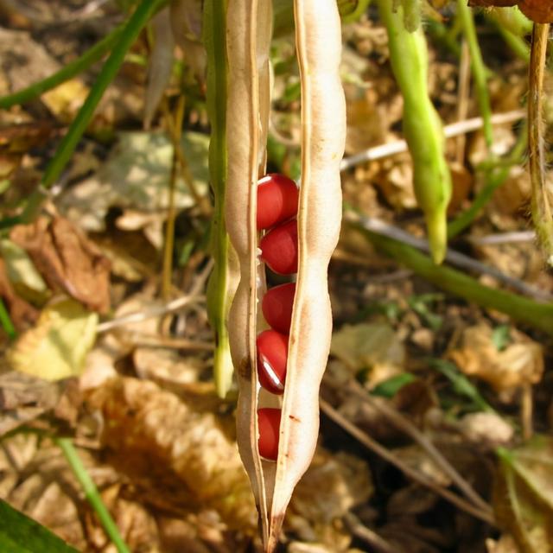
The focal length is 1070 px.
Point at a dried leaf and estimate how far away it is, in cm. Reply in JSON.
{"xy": [174, 448], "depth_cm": 19.1}
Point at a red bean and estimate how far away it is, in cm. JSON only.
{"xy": [272, 360], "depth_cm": 13.1}
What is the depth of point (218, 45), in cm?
13.2
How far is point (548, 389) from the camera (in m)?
0.23
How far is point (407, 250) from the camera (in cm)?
22.7
